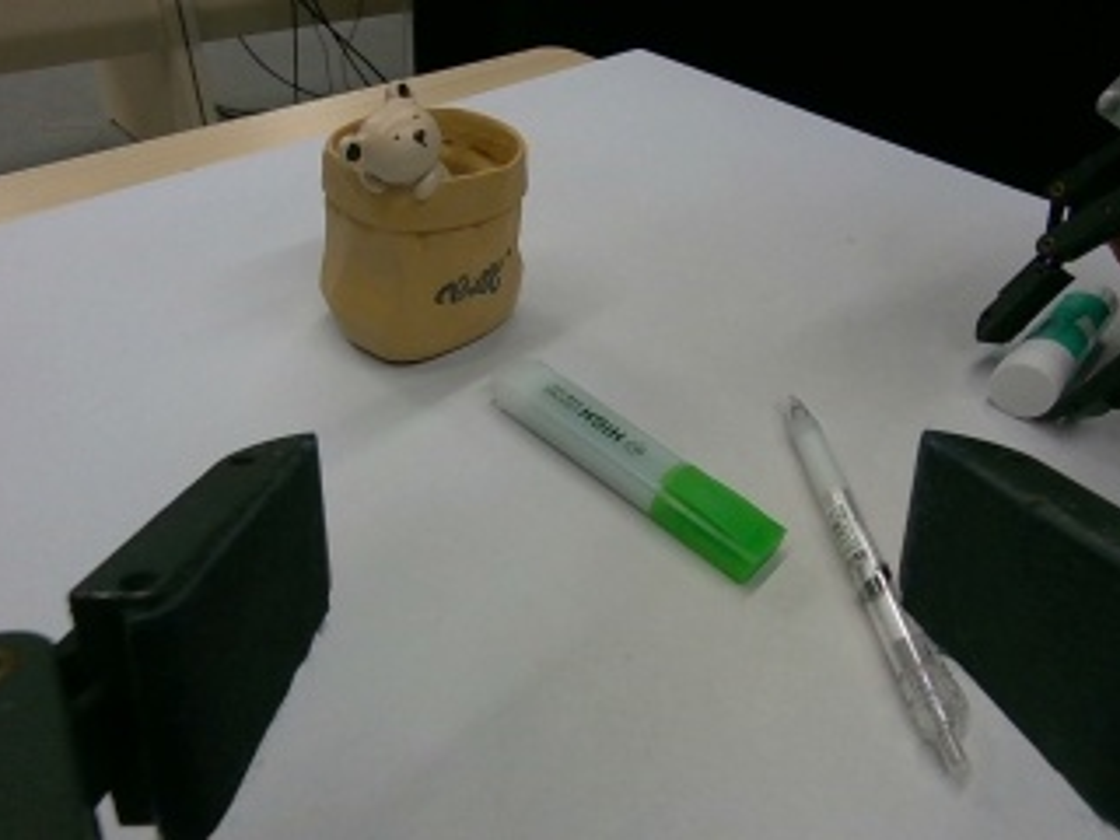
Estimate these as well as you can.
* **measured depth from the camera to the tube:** 329 millimeters
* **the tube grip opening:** 27 millimeters
